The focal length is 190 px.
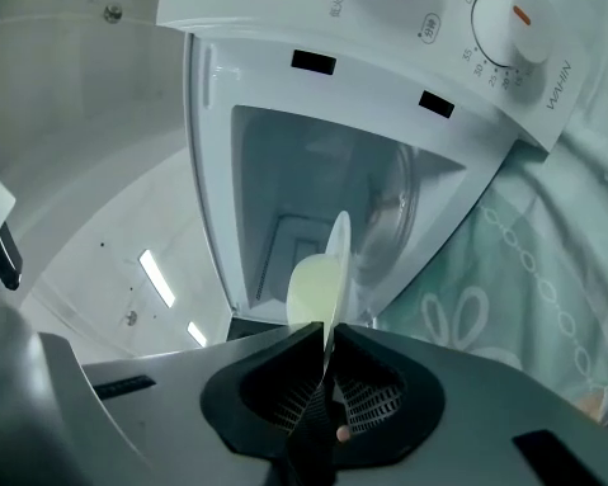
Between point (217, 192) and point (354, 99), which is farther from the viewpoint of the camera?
point (217, 192)

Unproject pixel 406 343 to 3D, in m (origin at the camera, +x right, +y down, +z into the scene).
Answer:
(0.044, 0.046, 0.073)

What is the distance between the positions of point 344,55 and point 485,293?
209mm

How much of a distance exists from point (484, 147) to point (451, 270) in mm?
130

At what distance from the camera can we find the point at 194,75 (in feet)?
0.280

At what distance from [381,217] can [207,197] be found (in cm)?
22.3

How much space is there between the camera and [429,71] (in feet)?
0.225

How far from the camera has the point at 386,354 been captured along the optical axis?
0.069 metres

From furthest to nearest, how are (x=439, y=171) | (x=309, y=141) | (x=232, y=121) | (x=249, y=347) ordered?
(x=309, y=141), (x=439, y=171), (x=232, y=121), (x=249, y=347)

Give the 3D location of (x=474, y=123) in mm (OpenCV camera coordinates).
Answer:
(110, -78, 82)

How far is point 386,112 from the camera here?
0.092 m

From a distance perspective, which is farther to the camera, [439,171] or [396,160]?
[396,160]

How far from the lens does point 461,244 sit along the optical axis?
15.8 cm

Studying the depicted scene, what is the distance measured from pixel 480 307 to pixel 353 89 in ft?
0.661

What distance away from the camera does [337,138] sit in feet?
1.090

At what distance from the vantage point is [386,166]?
0.256m

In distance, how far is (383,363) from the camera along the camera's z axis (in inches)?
2.56

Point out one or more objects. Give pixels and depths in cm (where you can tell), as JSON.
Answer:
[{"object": "pale green flowered tablecloth", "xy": [540, 270]}, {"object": "white microwave", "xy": [363, 94], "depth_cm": 8.7}]
